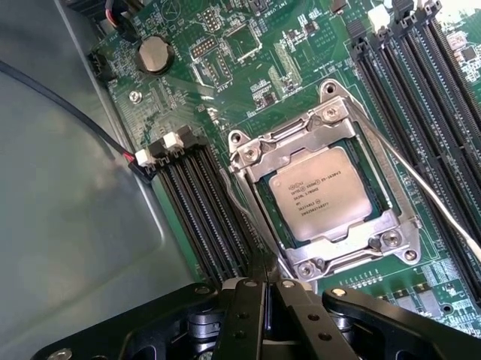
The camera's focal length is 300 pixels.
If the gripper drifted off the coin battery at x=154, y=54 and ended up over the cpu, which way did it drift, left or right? right
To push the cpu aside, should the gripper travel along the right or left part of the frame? right
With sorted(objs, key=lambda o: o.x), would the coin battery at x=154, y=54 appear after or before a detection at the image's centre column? before
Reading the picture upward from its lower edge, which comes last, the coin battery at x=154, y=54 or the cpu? the coin battery
